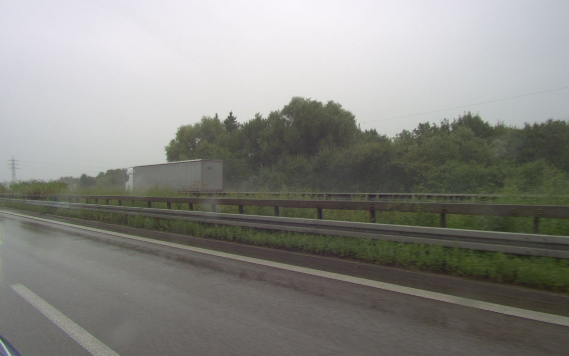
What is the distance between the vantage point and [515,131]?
47236 millimetres

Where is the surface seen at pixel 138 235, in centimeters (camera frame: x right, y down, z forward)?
(-525, 201, 1189)

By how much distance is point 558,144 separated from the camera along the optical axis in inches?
1680

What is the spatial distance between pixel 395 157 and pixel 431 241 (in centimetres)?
2588

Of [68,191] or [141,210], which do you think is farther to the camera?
[68,191]

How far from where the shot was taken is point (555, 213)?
5.04 m

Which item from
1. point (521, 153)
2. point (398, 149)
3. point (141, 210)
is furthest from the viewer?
point (521, 153)

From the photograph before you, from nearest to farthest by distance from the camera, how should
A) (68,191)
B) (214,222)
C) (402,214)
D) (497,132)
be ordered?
1. (402,214)
2. (214,222)
3. (68,191)
4. (497,132)

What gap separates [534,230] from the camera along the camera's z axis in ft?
17.7

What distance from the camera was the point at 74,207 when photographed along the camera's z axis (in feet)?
57.0

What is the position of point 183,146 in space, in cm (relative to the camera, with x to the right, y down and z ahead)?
(-1870, -577, 6193)

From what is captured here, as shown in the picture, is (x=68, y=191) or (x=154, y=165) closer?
(x=68, y=191)

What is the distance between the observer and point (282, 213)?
924 cm

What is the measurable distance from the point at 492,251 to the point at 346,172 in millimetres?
28182

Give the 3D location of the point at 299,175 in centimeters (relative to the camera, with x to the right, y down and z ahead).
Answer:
(163, -29, 3770)

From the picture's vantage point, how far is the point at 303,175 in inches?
1475

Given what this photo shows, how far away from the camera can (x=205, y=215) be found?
9.86m

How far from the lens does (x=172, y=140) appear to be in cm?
6447

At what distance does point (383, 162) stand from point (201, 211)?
23855 millimetres

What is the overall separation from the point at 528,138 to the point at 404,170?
25.7 metres

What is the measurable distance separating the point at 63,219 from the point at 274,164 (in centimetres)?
3465

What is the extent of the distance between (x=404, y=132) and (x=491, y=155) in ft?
150

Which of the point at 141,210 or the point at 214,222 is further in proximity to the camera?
the point at 141,210
